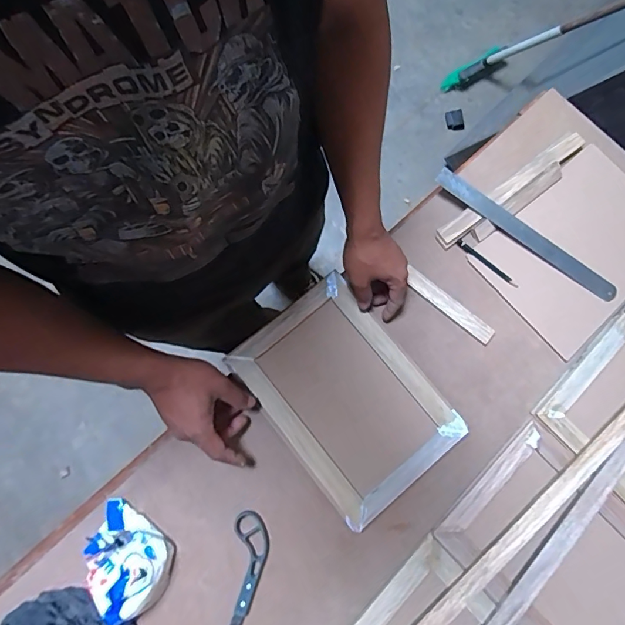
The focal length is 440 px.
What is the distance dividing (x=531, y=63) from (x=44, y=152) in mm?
1703

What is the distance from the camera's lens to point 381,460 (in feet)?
2.031

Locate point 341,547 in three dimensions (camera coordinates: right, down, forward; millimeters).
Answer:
(45, 308, 612)

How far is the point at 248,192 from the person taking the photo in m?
0.364

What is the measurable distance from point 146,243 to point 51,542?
511mm

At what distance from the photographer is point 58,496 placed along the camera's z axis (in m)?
1.453

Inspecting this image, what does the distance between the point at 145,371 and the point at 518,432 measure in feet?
1.597

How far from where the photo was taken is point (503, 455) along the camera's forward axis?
0.594 m

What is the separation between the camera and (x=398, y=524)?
60.6cm

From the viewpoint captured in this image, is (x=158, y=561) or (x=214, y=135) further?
(x=158, y=561)

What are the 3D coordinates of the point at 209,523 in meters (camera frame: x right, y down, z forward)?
(-0.128, 0.276, 0.637)

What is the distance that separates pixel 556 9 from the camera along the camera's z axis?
1421mm

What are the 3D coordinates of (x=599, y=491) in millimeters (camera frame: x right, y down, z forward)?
(385, 238, 557)

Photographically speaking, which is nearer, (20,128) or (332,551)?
(20,128)

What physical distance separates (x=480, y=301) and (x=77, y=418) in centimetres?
132.6

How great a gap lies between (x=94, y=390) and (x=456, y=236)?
4.377 ft

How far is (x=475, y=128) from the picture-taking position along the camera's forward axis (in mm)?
1458

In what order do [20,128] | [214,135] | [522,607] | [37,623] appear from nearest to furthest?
[20,128] → [214,135] → [522,607] → [37,623]

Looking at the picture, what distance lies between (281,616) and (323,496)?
0.474 ft

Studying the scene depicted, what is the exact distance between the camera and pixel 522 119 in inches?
26.30

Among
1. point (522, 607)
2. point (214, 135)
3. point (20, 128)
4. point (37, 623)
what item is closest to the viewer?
point (20, 128)

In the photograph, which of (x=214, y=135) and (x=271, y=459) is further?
(x=271, y=459)

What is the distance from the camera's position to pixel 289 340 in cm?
65.5
